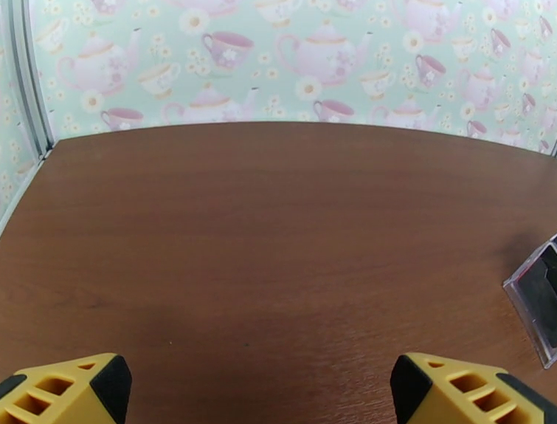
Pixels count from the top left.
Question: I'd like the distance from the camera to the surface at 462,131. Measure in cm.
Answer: Depth: 50.4 cm.

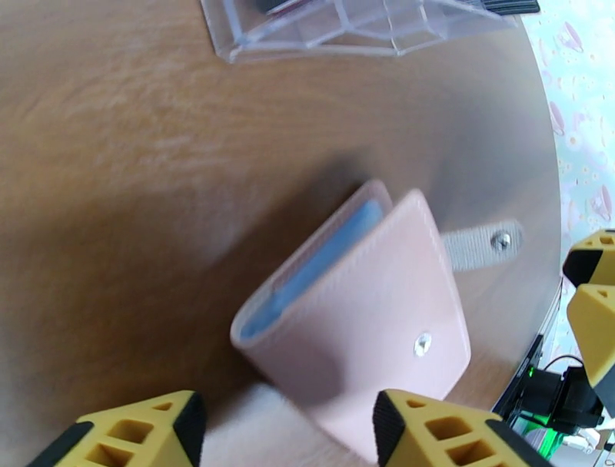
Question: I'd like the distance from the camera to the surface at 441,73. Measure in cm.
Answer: Depth: 15.0 cm.

